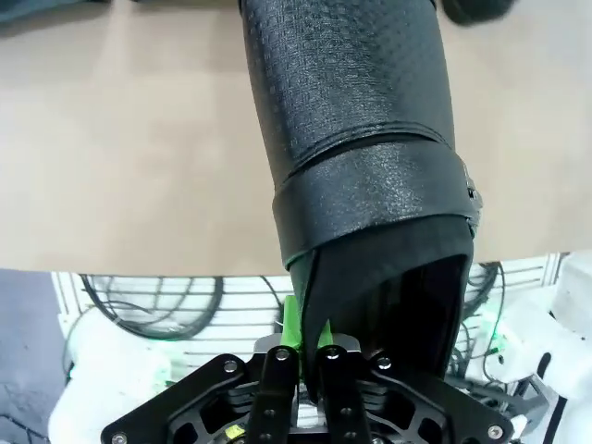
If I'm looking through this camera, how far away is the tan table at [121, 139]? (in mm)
309
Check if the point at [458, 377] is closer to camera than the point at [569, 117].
No.
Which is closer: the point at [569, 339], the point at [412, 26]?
point at [412, 26]
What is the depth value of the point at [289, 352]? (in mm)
106
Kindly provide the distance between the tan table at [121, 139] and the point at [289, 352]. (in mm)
302
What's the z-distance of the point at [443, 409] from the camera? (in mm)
77
